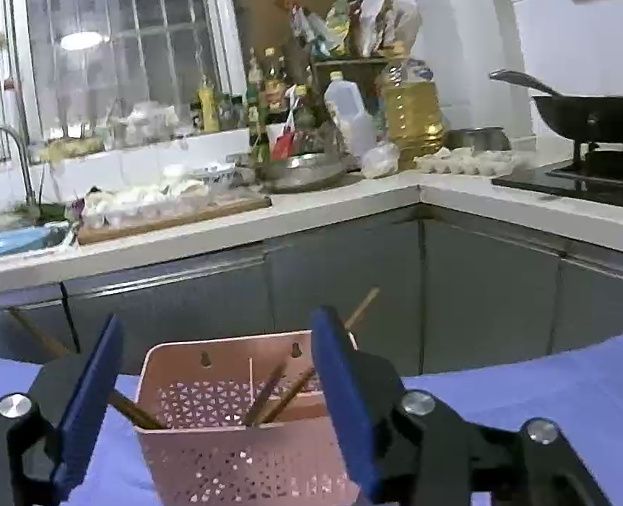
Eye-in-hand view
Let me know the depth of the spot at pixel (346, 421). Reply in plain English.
3.5 in, roughly.

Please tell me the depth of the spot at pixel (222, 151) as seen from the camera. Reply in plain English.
It's about 50.1 in away.

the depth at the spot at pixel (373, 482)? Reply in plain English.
Somewhere near 2.8 in.

